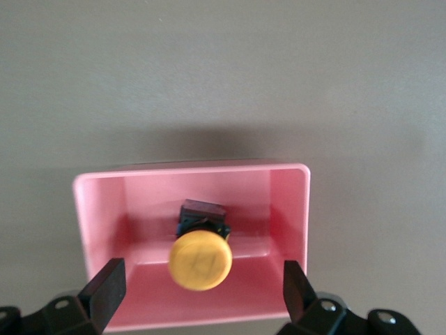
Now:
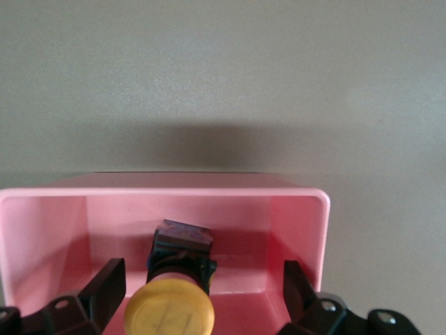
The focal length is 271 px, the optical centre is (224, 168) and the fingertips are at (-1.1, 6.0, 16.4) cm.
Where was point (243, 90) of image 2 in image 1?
[243, 93]
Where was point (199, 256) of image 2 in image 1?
[216, 223]
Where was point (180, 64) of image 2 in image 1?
[193, 76]
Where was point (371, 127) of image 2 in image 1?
[347, 117]
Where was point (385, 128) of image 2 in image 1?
[359, 117]
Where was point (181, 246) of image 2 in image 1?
[202, 215]
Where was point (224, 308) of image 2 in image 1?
[238, 268]
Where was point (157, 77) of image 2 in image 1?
[176, 87]
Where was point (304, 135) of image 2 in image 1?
[294, 126]
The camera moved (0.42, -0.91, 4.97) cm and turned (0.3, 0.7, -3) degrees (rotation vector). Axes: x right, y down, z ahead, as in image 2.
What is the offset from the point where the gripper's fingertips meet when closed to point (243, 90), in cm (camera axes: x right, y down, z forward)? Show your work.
Same point in image 1: (243, 93)
Lens distortion: small
Corrected for the turn = (243, 93) rotated by (-0.3, -0.7, 3) degrees = (244, 96)
Shift in y = 96 - 90 = 6 px, too small to triangulate
Depth by eye ≈ 18.4 cm
Right of the camera = (x - centre x) · depth / focal length = (243 - 224) · 18.4 / 271 = 1.3 cm
Down from the camera = (y - centre y) · depth / focal length = (90 - 168) · 18.4 / 271 = -5.3 cm
Offset = (right, down, depth) - fingertips = (1.3, -5.3, 18.4) - (-1.1, 6.0, 16.4) = (2.4, -11.3, 2.0) cm
Between the fingers? no
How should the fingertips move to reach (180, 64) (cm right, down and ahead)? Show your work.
Same point in image 1: (193, 76)
Lens distortion: small
Corrected for the turn = (193, 76) rotated by (-0.3, -0.7, 3) degrees = (195, 76)
Shift in x = 195 - 180 = 15 px
Pixels from centre = 195 - 224 = -29 px
Depth = (focal length · move right - pixels from centre · move ahead) / shift = (271 · 0.42 - (-29) · 4.97) / 15 = (113.82 - (-144.13)) / 15 = 257.95 / 15 = 17.2 cm
Right of the camera = (x - centre x) · depth / focal length = (180 - 224) · 17.2 / 271 = -2.8 cm
Down from the camera = (y - centre y) · depth / focal length = (64 - 168) · 17.2 / 271 = -6.6 cm
Offset = (right, down, depth) - fingertips = (-2.8, -6.6, 17.2) - (-1.1, 6.0, 16.4) = (-1.7, -12.6, 0.8) cm
Between the fingers? no
